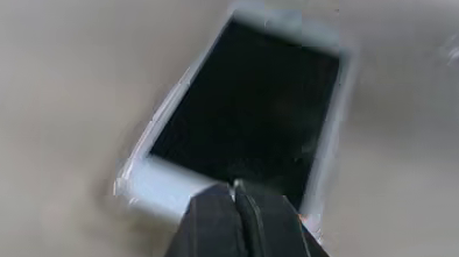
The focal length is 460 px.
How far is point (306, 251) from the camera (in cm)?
6.8
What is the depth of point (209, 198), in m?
0.083
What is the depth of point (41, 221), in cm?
11.5
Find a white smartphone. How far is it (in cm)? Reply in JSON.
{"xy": [297, 71], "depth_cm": 17.8}
